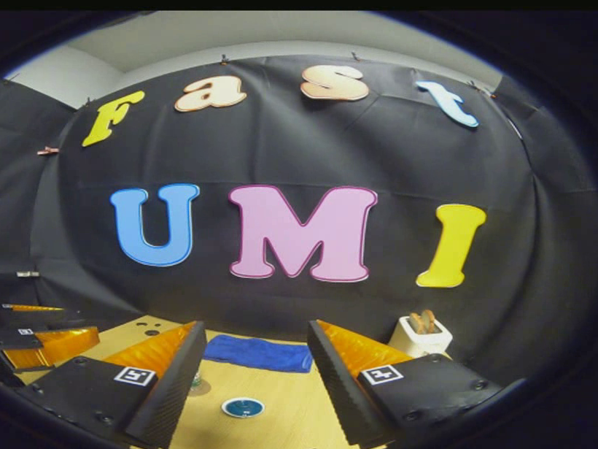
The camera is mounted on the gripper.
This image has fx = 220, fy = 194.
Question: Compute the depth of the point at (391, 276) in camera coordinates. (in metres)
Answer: I'd say 0.564 m.

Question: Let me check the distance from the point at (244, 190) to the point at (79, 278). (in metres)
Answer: Looks like 0.794 m.

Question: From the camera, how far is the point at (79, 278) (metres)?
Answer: About 0.510 m from the camera.

